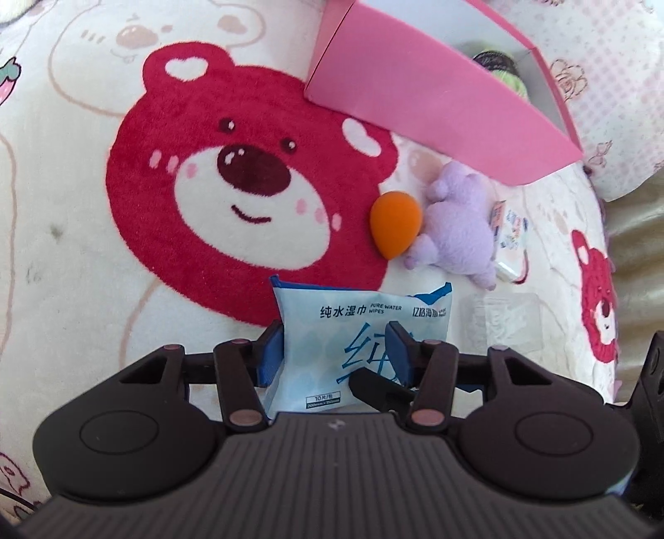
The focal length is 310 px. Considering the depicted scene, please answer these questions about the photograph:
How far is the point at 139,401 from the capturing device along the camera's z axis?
0.058 metres

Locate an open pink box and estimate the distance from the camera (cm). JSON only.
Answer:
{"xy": [415, 91], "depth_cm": 21.9}

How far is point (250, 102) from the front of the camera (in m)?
0.224

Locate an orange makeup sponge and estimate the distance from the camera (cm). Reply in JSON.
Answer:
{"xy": [394, 222], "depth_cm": 22.3}

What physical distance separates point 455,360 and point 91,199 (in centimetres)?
22.3

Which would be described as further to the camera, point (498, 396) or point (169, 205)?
point (169, 205)

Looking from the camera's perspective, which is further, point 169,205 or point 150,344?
point 169,205

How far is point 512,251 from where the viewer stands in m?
0.281

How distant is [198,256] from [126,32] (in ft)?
0.825

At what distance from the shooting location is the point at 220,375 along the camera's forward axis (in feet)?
0.261

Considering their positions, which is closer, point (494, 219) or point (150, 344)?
point (150, 344)

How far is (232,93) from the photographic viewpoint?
219mm

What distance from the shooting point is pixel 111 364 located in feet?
0.450

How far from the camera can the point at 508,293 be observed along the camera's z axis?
0.820 ft

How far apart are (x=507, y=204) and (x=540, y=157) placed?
0.066 m

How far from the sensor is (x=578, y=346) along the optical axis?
0.321 m

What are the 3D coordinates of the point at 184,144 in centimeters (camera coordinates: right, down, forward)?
(-10.7, -7.9, 19.3)

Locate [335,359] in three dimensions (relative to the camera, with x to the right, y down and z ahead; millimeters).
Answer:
(0, 52, 147)

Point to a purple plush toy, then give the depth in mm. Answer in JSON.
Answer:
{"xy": [457, 232], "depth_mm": 233}

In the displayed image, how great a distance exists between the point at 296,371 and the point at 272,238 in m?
0.096

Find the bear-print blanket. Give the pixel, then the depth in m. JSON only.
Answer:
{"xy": [125, 249], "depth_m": 0.160}
